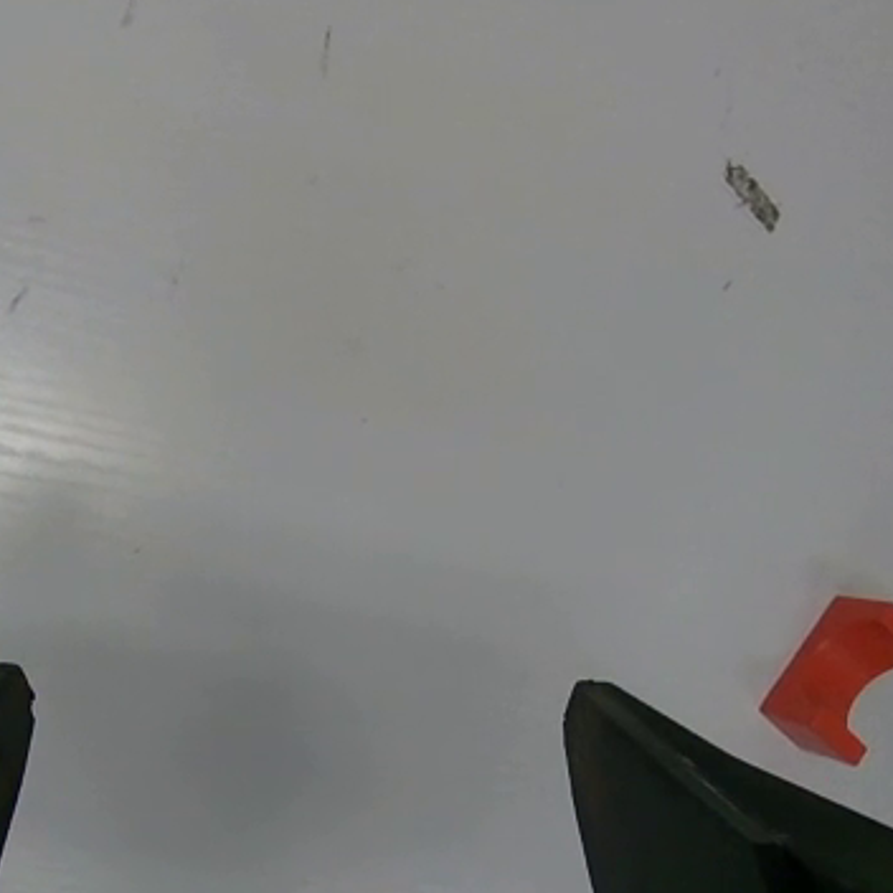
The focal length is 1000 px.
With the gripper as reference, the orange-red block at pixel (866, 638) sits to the right.
